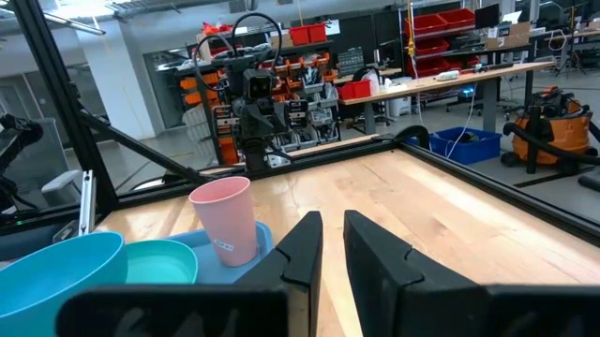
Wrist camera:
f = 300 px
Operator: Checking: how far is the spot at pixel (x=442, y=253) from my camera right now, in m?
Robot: 0.369 m from the camera.
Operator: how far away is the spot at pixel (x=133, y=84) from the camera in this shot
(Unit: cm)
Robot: Estimated at 445.9 cm.
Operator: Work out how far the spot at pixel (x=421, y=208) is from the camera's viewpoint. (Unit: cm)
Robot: That's 47.7 cm.
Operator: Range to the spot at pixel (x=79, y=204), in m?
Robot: I'd say 0.688 m.
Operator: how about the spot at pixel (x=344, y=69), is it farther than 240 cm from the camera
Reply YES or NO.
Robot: YES.
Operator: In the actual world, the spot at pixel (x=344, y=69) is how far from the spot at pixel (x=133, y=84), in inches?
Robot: Approximately 123.9 in.
